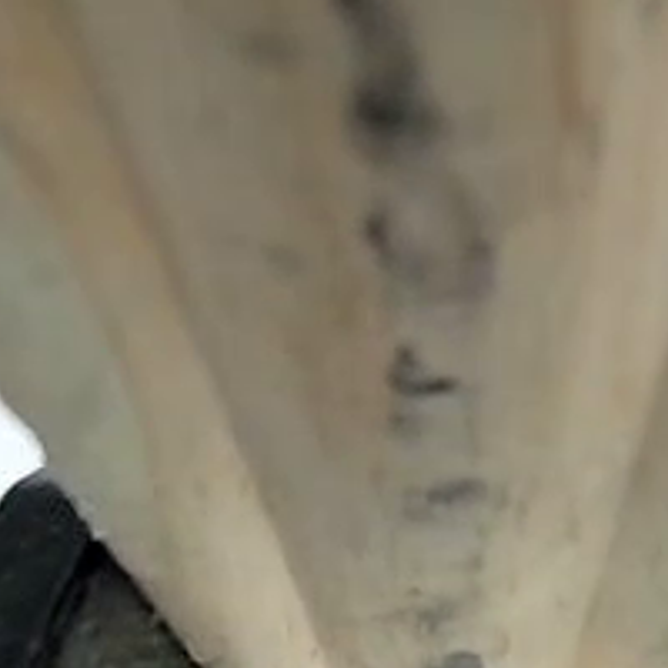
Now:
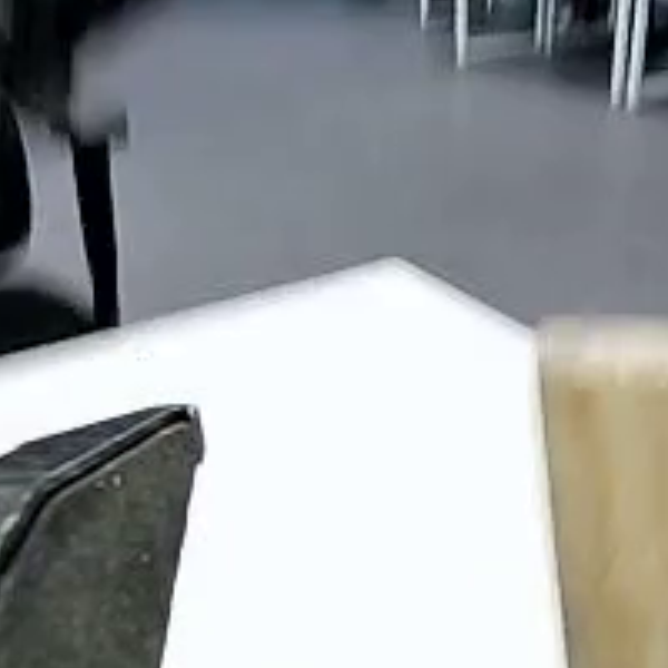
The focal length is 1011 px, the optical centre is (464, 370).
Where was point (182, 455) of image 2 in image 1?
on the gripper
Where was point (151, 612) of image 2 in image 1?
on the gripper
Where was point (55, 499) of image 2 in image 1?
on the gripper
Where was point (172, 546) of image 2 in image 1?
on the gripper
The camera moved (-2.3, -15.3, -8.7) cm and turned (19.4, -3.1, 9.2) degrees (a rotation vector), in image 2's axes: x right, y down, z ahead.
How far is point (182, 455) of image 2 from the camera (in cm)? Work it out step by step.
In image 1: it moves with the camera, so can't triangulate
Depth by eye ≈ 9.8 cm
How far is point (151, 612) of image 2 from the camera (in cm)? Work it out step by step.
In image 1: it moves with the camera, so can't triangulate
Depth by eye ≈ 8.9 cm
